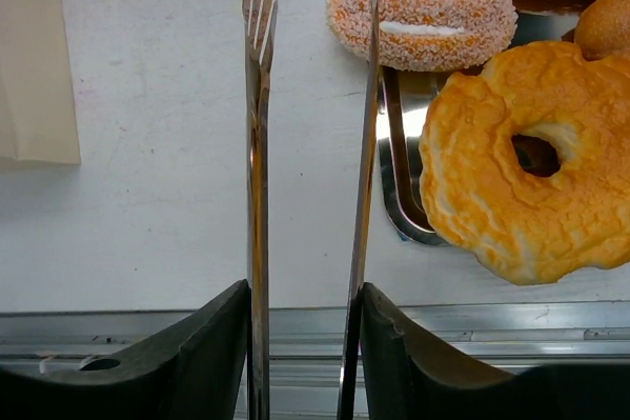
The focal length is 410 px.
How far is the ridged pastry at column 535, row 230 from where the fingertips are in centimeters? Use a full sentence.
The ridged pastry at column 535, row 230 is located 15.2 cm from the end effector's fingertips.
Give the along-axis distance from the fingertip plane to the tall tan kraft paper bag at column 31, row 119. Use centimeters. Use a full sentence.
The forward offset of the tall tan kraft paper bag from the gripper's fingertips along the approach axis is 18.9 cm.
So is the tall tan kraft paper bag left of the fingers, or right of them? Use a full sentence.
In this image, the tall tan kraft paper bag sits on the gripper's left.
